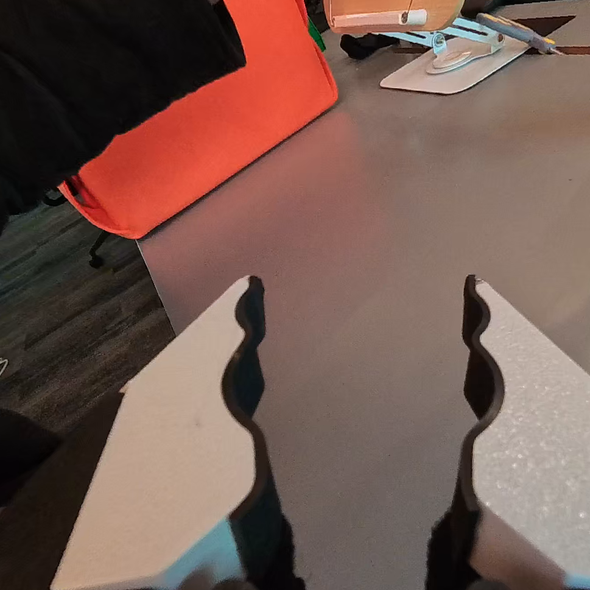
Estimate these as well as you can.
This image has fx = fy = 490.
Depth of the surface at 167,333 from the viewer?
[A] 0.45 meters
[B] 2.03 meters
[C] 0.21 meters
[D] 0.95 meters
B
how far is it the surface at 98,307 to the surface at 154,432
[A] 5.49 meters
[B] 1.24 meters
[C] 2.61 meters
C
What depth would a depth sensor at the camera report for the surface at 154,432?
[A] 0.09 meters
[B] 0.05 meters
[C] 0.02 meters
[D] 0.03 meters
A
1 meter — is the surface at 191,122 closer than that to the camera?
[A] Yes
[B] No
A
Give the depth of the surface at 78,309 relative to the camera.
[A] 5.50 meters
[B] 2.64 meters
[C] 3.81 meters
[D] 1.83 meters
B
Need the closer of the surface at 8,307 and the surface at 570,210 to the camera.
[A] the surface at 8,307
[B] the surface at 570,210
B
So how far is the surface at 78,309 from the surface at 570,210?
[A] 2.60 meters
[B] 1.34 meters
A
